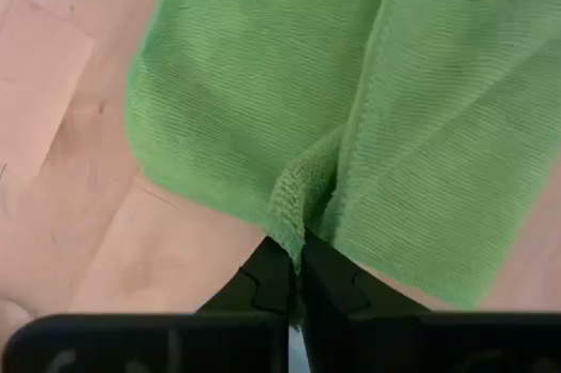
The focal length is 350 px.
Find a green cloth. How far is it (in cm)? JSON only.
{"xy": [357, 114], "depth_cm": 15.1}
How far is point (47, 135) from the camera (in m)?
0.182
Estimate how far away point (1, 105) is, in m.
0.181
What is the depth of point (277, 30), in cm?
16.4
